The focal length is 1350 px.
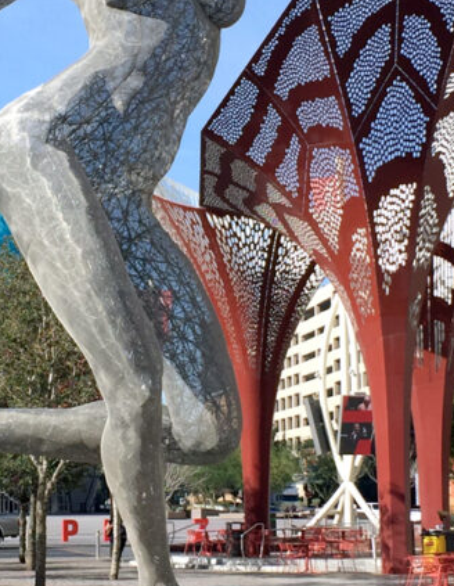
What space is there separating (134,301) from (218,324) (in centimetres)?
95

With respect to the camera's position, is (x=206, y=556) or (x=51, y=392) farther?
(x=206, y=556)

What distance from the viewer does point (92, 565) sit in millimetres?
28360

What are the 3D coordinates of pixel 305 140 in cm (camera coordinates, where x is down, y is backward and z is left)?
(-271, -2399, -139)

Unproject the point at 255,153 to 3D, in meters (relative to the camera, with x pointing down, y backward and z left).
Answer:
(-2.57, -24.76, -0.52)

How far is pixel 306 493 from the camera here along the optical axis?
3147 inches

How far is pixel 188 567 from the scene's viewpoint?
27460 mm

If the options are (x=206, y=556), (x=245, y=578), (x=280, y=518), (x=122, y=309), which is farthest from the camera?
(x=280, y=518)

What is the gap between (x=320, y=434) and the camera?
67.6 m

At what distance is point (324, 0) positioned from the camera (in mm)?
22391

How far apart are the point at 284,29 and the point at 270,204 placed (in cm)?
357

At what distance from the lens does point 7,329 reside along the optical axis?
19006 millimetres

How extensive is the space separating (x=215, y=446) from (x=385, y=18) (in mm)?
15052

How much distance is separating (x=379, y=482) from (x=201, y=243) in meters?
7.22

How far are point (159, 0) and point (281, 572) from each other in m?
19.0

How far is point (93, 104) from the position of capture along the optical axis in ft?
26.8

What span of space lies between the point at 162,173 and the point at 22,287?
11.8 meters

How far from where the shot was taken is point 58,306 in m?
8.29

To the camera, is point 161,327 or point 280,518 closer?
point 161,327

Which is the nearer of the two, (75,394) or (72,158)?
(72,158)

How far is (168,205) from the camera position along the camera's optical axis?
2936cm

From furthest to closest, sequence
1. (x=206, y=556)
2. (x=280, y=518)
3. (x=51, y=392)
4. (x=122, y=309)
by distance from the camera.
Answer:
(x=280, y=518) → (x=206, y=556) → (x=51, y=392) → (x=122, y=309)

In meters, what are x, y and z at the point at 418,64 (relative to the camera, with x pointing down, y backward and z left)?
(-3.75, -22.19, -3.14)
